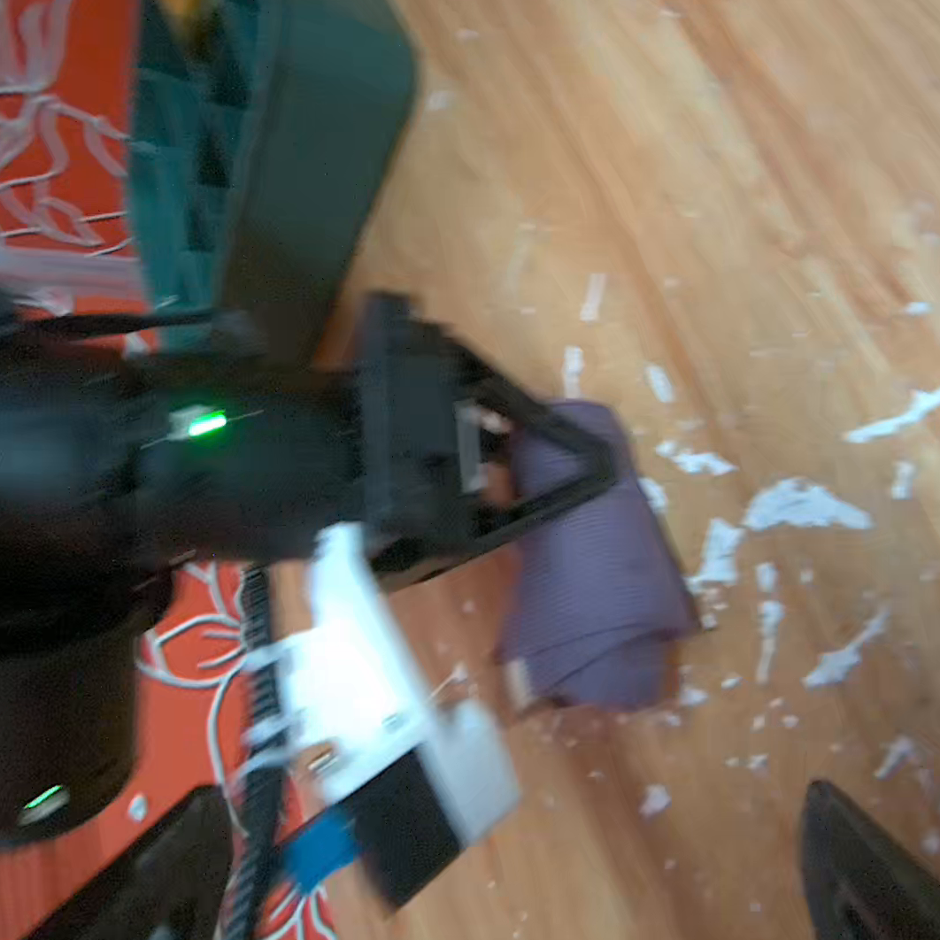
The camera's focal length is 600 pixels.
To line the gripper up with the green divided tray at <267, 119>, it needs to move 11.2 cm to the left.
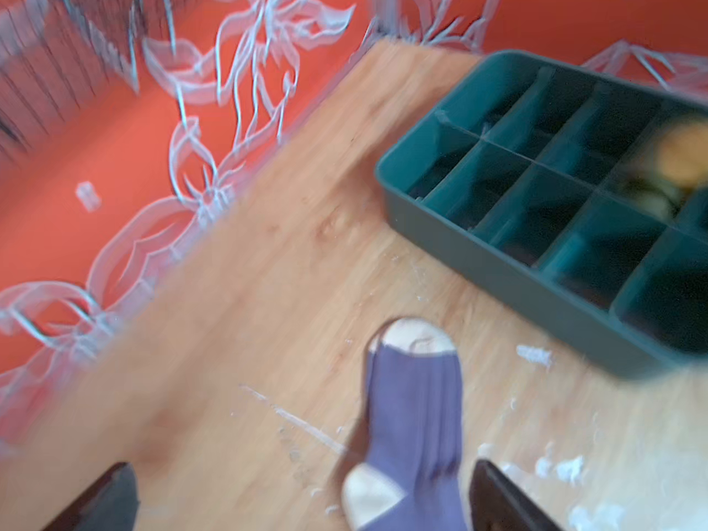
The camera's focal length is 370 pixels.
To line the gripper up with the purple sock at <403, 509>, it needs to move 9.0 cm to the right.
